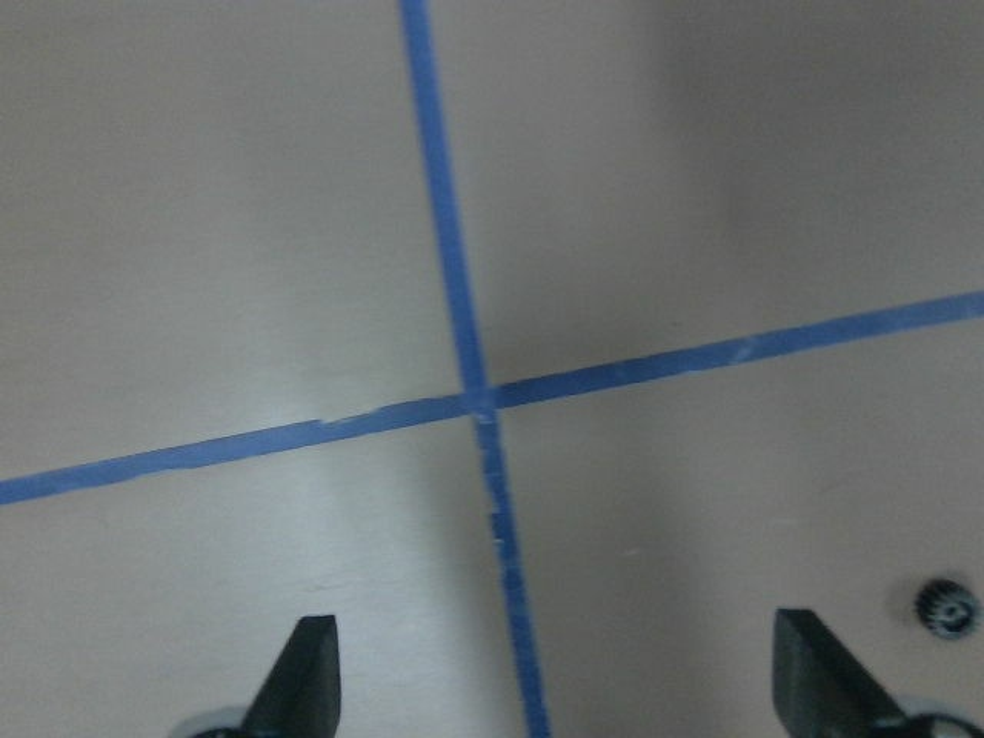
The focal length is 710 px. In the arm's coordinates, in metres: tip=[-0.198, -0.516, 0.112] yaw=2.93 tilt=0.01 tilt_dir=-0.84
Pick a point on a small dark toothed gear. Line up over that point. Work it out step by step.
Small dark toothed gear: pixel (947, 608)
Going straight down, the gripper lands at: (531, 483)
Offset right in the image ≈ 0.167 m
Offset up in the image ≈ -0.053 m
Image right, in the arm's axes = (cos(yaw), sin(yaw)) = (cos(2.93), sin(2.93)) = (-0.978, 0.210)
Image up, in the arm's axes = (-sin(yaw), cos(yaw)) = (-0.210, -0.978)
Move = offset right × image right + offset up × image up = 0.167 × (-0.978, 0.210) + (-0.053) × (-0.210, -0.978) = (-0.152, 0.087) m
Target = tip + move = (-0.198, -0.516) + (-0.152, 0.087) = (-0.350, -0.429) m
Length of the move = √((-0.152)² + 0.087²) = 0.175 m
Lined up before moving (within 0.02 m)? 0.175 ≥ 0.02, so no
